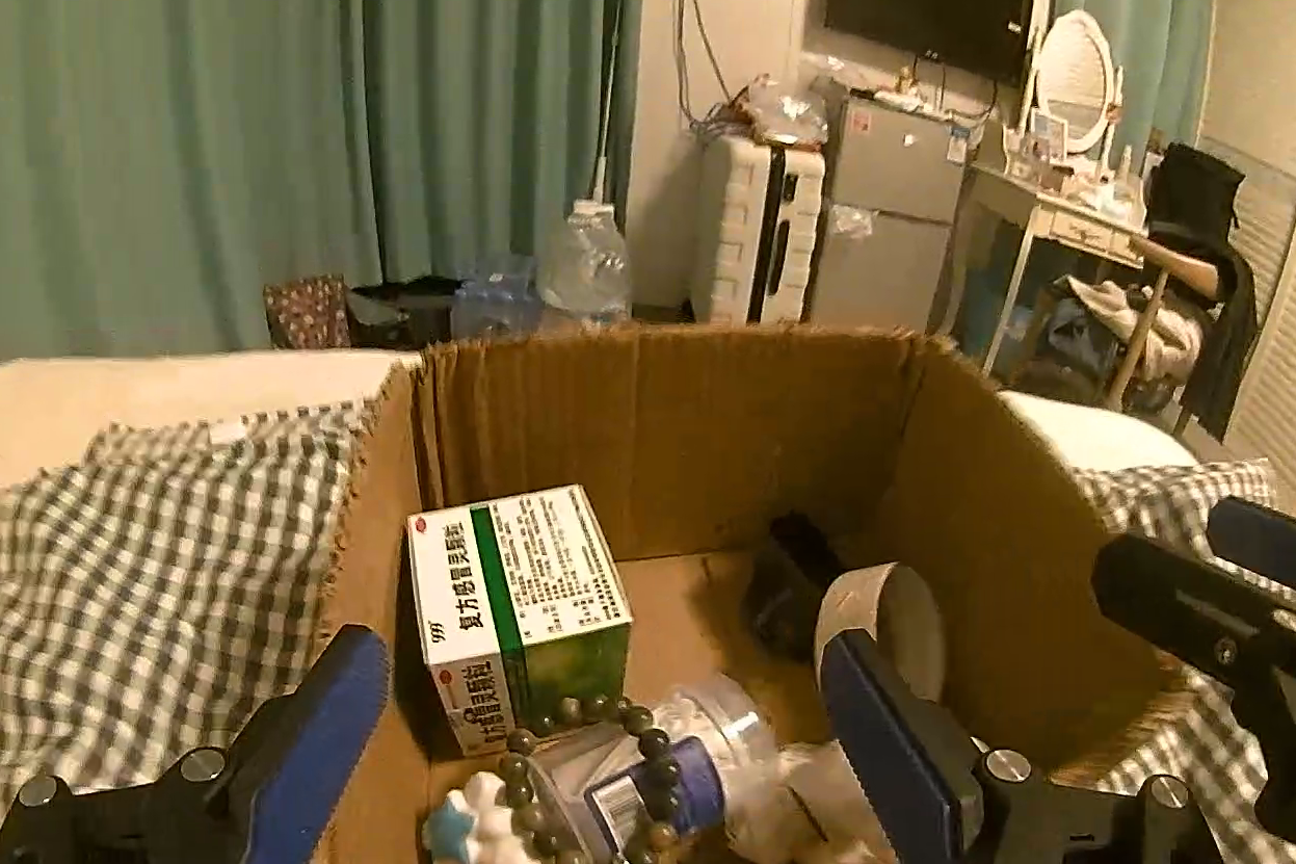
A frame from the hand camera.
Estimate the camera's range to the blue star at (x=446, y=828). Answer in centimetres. 20.9 cm, roughly.
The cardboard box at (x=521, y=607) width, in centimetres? Around 7.9 cm, I'd say.
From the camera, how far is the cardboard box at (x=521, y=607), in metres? Close to 0.232 m.
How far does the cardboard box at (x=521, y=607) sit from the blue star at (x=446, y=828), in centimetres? They're about 9.2 cm apart.
